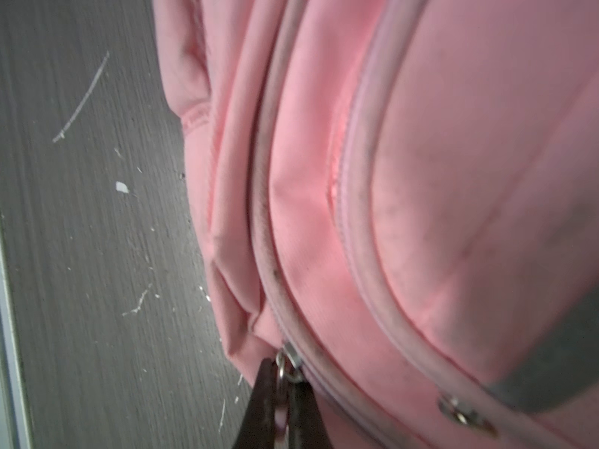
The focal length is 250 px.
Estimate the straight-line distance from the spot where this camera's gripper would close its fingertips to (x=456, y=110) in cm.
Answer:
9.2

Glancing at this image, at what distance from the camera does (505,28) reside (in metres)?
0.055

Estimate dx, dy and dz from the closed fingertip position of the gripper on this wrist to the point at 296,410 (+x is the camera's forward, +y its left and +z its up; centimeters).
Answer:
(-2.3, -0.6, 0.2)

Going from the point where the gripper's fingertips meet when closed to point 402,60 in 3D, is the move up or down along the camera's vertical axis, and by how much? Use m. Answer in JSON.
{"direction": "up", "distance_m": 0.085}

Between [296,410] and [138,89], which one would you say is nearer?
[296,410]

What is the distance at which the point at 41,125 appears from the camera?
0.625ft

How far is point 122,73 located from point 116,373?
207 mm

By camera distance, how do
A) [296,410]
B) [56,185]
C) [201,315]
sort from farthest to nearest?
[56,185] > [201,315] > [296,410]

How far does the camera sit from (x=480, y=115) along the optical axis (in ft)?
0.190

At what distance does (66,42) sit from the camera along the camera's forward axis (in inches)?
7.48

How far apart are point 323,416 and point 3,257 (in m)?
0.274

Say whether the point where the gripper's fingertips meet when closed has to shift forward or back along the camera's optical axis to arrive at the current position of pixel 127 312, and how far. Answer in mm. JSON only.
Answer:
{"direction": "forward", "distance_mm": 79}

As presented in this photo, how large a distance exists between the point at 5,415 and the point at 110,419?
10.1 cm

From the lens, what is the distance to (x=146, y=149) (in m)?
0.176

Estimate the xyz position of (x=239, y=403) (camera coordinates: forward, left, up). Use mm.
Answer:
(159, 39, -107)

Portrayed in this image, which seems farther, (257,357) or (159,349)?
(159,349)

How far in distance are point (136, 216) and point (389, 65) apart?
0.598 feet

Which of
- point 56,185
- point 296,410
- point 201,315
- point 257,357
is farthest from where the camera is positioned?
point 56,185

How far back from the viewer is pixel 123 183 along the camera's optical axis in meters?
0.177

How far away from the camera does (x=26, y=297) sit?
0.187m

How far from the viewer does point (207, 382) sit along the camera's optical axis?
162mm

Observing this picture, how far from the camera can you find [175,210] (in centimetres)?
17.1

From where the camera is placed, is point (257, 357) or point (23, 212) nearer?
point (257, 357)

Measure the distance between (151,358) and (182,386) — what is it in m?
0.028

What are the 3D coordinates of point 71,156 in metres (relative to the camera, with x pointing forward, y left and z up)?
(0.185, 0.177, 0.050)

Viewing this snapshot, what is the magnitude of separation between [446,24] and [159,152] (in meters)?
0.177

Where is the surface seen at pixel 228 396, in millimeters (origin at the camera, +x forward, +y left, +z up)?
(160, 46, -104)
